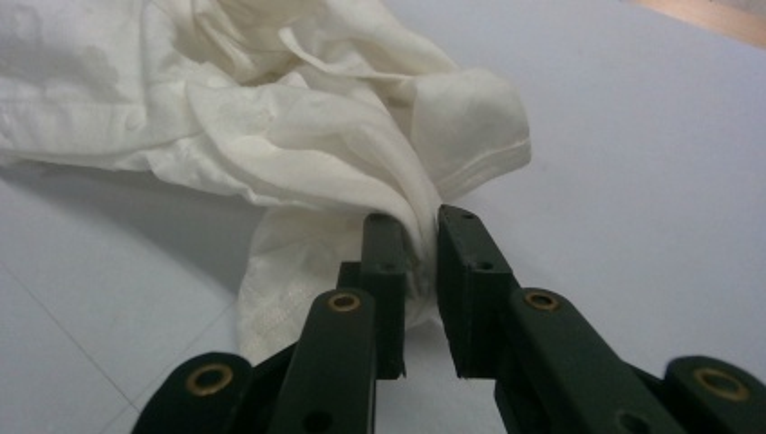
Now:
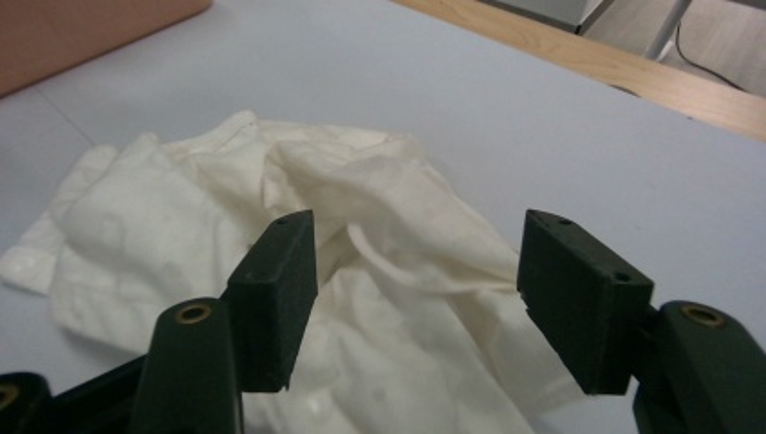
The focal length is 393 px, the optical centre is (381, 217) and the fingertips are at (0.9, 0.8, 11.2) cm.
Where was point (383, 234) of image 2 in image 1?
[311, 28]
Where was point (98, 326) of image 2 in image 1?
[27, 139]
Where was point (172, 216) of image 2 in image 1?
[93, 8]
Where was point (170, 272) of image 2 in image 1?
[92, 54]
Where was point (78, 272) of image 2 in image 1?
[3, 88]
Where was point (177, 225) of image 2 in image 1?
[99, 15]
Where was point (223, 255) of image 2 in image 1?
[150, 36]
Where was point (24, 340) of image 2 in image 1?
out of view
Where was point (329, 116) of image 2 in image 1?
out of view
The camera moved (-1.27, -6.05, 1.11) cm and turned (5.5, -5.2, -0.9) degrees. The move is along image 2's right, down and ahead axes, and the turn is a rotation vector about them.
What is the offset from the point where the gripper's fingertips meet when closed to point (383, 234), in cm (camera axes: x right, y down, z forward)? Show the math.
Match in image 1: (311, 28)
Lens distortion: small
With the camera's turn undone = (311, 28) rotated by (-5.5, 5.2, 0.9) degrees = (352, 74)
Shift in y = 74 − 234 = -160 px
Pixels from centre = 74 − 217 = -143 px
Depth = (focal length × move down − pixels from centre × move ahead) / shift = (393 × (-6.05) − (-143) × 1.11) / (-160) = (-2377.65 − (-158.73)) / (-160) = -2218.92 / (-160) = 13.9 cm
Right of the camera = (x − centre x) × depth / focal length = (383 − 381) × 13.9 / 393 = 0.1 cm
Down from the camera = (y − centre y) × depth / focal length = (234 − 217) × 13.9 / 393 = 0.6 cm
From the fingertips = (right, down, depth) − fingertips = (0.1, 0.6, 13.9) − (0.9, 0.8, 11.2) = (-0.8, -0.2, 2.7) cm
Between the fingers? no
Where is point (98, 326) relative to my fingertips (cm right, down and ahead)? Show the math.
Match in image 1: (27, 139)
Lens distortion: small
With the camera's turn undone = (27, 139) rotated by (-5.5, 5.2, 0.9) degrees = (92, 177)
Shift in y = 177 − 326 = -149 px
Pixels from centre = 177 − 217 = -40 px
Depth = (focal length × move down − pixels from centre × move ahead) / shift = (393 × (-6.05) − (-40) × 1.11) / (-149) = (-2377.65 − (-44.4)) / (-149) = -2333.25 / (-149) = 15.7 cm
Right of the camera = (x − centre x) × depth / focal length = (98 − 381) × 15.7 / 393 = -11.3 cm
Down from the camera = (y − centre y) × depth / focal length = (326 − 217) × 15.7 / 393 = 4.4 cm
From the fingertips = (right, down, depth) − fingertips = (-11.3, 4.4, 15.7) − (0.9, 0.8, 11.2) = (-12.2, 3.6, 4.5) cm
Between the fingers? no
